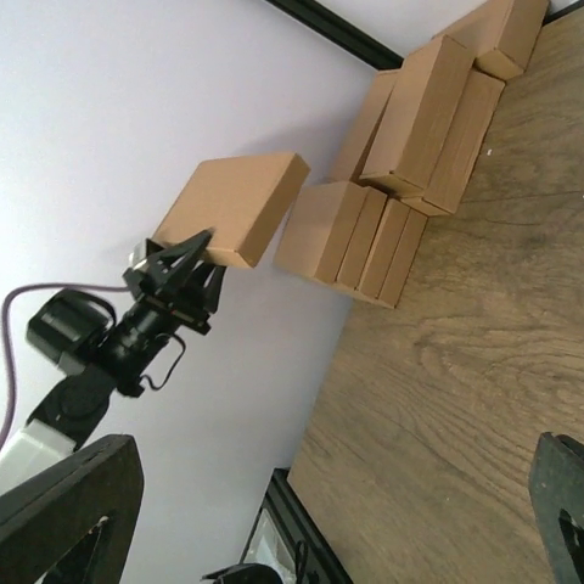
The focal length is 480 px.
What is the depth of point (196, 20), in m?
0.702
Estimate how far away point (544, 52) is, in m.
0.556
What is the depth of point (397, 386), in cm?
59.5
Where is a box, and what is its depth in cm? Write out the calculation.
Position in the image: (432, 76)
Edge pixels: (390, 193), (446, 37)
Span in pixels = sqrt((446 - 390)^2 + (193 - 37)^2) = 166 px
Physical span ≈ 19.6 cm
Distance from the camera = focal length * physical span / span in pixels = 480 * 19.6 / 166 = 56.7 cm
